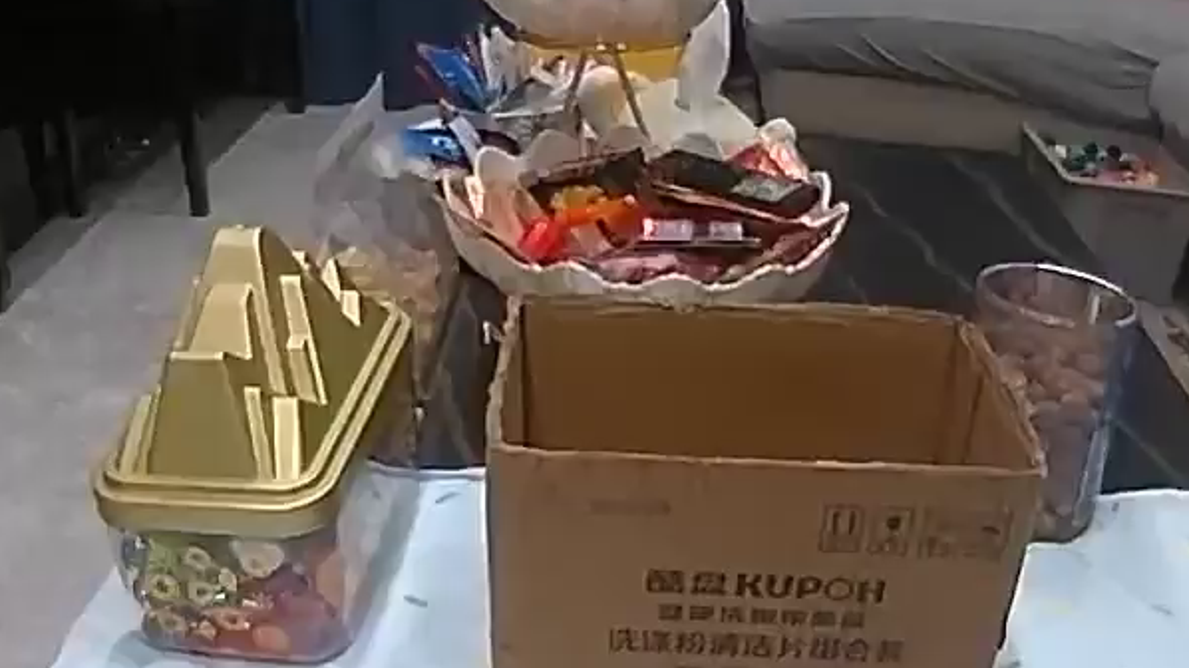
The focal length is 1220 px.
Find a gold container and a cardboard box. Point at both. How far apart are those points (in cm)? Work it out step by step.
Gold container: at (249, 501), depth ≈ 55.5 cm
Cardboard box: at (734, 511), depth ≈ 49.1 cm
Difference in the image plane ≈ 21.1 cm
Depth difference = 55.5 - 49.1 = 6.4 cm
Total distance = √(difference in the image plane² + depth difference²) = √(21.1² + 6.4²) = 22.0 cm
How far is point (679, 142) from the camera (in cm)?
93.7
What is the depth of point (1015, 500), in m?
0.47
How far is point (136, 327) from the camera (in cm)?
188.0
